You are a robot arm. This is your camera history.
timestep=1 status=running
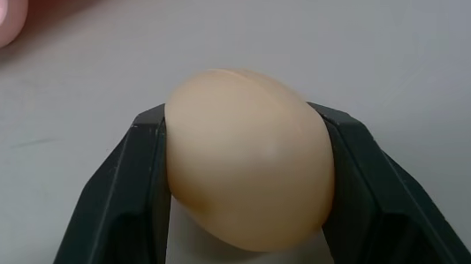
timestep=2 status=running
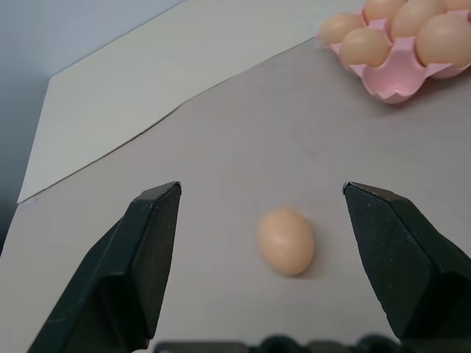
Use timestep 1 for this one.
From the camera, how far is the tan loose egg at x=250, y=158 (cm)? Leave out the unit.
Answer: 6.9
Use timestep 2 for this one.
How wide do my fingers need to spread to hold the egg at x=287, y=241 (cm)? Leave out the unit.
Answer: 3.8
